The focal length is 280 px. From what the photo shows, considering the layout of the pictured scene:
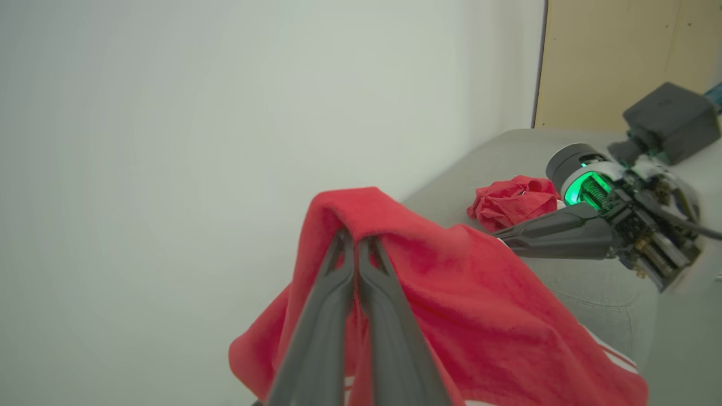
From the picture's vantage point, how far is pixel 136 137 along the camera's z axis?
35.2 centimetres

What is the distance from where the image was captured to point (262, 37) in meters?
0.445

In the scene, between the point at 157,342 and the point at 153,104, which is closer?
the point at 153,104

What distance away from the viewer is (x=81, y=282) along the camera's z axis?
0.336 meters

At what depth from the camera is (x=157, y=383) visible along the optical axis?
423 mm

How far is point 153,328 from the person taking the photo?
40.7 centimetres

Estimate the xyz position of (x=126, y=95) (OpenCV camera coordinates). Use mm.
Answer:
(-297, -127, 336)

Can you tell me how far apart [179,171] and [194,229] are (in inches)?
3.71

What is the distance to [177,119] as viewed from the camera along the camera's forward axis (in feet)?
1.255

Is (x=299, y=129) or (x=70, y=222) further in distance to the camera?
(x=299, y=129)

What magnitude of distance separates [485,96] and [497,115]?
187 mm

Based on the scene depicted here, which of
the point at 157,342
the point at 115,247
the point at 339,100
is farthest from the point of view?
the point at 339,100

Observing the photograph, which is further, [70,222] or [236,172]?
[236,172]

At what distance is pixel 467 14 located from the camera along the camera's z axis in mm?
888

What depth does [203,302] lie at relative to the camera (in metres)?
0.457

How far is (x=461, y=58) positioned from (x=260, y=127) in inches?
29.53

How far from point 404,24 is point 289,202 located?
52.3 cm

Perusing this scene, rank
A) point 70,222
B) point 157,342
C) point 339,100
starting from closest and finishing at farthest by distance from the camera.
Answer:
point 70,222 → point 157,342 → point 339,100

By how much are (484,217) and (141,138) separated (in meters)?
0.546

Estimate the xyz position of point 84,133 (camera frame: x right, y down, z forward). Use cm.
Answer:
(-33.1, -7.4, 31.3)

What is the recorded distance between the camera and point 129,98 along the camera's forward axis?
339 mm

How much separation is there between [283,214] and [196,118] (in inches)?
8.92

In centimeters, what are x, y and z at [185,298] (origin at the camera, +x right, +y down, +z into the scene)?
(-28.2, 16.6, 43.6)
